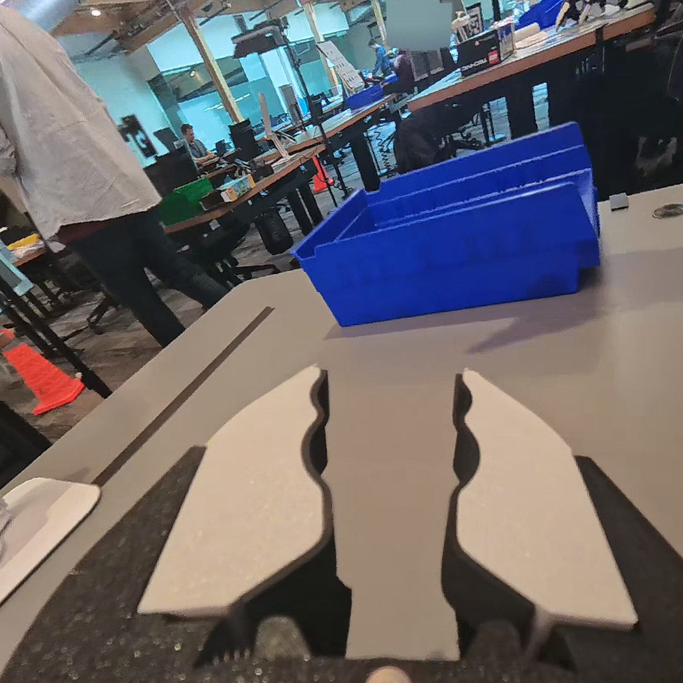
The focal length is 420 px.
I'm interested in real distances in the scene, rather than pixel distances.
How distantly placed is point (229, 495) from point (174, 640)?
2.7 cm

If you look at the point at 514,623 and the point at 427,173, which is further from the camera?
the point at 427,173

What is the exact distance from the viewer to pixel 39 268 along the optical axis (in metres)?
4.035

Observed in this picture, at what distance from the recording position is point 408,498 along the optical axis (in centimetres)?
25.9

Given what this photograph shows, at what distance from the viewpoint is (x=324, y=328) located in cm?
53.9

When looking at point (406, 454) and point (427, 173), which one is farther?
point (427, 173)

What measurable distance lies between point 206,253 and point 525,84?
5.980 ft

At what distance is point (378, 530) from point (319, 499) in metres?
0.196

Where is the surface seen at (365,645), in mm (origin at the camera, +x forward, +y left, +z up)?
(192, -12, -155)

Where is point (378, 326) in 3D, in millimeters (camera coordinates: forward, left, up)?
(488, -47, 12)

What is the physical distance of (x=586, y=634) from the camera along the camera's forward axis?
5.0cm

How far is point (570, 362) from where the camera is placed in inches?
12.02

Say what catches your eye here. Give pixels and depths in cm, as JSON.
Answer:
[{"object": "orange cone", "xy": [49, 376], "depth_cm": 307.9}, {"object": "grey table", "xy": [652, 419], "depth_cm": 23.2}, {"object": "blue box", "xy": [446, 262], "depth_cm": 41.2}]

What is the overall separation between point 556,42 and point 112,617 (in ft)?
5.938

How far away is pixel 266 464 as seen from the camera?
0.087m

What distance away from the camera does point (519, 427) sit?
0.093 meters

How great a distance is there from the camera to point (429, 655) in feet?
0.575
